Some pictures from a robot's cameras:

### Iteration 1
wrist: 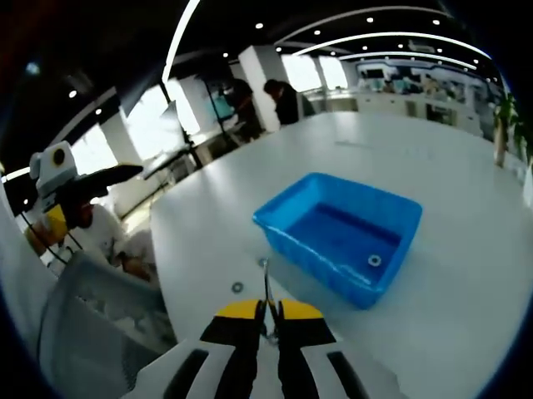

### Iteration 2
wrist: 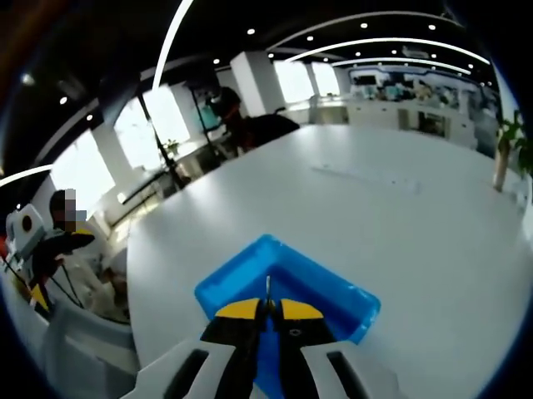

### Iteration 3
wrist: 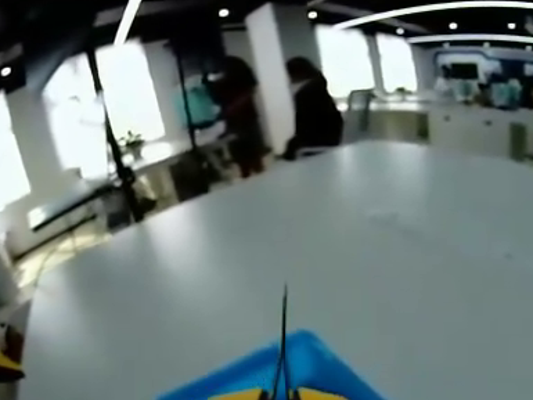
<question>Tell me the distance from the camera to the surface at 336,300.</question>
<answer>29.4 cm</answer>
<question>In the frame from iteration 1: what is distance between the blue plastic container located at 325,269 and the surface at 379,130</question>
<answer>62.9 cm</answer>
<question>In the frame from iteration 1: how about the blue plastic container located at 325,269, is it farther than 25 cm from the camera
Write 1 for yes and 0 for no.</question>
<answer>0</answer>
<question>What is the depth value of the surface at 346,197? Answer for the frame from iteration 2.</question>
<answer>33.9 cm</answer>
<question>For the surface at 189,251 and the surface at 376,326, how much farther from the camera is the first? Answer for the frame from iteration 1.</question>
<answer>17.2 cm</answer>
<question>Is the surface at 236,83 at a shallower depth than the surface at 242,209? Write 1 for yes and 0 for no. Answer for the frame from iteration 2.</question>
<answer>0</answer>
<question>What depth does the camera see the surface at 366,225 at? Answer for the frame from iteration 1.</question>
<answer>20.7 cm</answer>
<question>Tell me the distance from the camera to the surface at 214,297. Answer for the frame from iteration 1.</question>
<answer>19.9 cm</answer>
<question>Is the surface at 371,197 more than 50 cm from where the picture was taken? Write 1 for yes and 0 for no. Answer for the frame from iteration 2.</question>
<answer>0</answer>
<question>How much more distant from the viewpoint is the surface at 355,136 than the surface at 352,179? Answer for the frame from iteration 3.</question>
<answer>109.0 cm</answer>
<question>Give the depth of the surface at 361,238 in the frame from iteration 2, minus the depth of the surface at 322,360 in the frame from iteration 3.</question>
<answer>8.4 cm</answer>
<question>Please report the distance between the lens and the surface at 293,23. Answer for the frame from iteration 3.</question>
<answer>345.3 cm</answer>
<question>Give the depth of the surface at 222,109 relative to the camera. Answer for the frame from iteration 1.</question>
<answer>164.4 cm</answer>
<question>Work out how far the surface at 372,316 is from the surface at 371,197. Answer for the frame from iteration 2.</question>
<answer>26.8 cm</answer>
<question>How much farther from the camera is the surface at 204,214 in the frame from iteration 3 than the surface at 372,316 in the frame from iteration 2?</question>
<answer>53.2 cm</answer>
